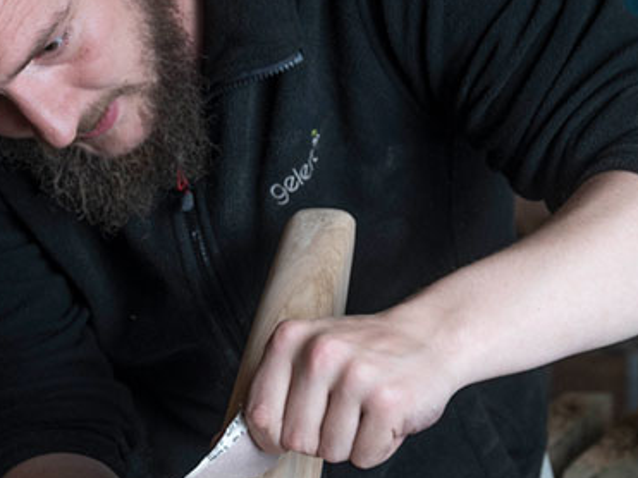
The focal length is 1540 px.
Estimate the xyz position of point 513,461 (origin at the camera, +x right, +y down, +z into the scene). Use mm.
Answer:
(216, 247, 1704)

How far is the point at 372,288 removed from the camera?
161 cm

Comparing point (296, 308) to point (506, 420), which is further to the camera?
point (506, 420)

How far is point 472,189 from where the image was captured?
1.67 meters

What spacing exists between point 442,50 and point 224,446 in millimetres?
512

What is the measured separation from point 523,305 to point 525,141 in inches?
11.3

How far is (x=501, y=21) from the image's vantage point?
141 cm

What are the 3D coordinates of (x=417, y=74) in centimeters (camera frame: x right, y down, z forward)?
(10, -16, 151)

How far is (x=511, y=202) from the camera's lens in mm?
1740

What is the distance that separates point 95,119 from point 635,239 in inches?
21.6

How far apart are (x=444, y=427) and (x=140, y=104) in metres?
0.47

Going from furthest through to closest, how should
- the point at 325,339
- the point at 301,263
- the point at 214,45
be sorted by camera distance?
the point at 214,45 → the point at 301,263 → the point at 325,339

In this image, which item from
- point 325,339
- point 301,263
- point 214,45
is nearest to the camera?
point 325,339

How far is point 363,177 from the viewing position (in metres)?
1.58

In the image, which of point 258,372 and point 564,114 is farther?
point 564,114

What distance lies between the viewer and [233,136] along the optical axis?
153 centimetres

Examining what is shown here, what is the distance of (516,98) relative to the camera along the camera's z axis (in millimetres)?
1389

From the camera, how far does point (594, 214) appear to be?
1200 millimetres

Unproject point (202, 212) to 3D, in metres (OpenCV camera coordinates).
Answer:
(-0.12, -0.03, 1.56)

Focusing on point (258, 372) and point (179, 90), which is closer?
point (258, 372)

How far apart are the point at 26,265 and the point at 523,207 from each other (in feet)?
3.07

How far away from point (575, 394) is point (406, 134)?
2.51 ft

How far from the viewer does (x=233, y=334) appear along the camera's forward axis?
5.17ft
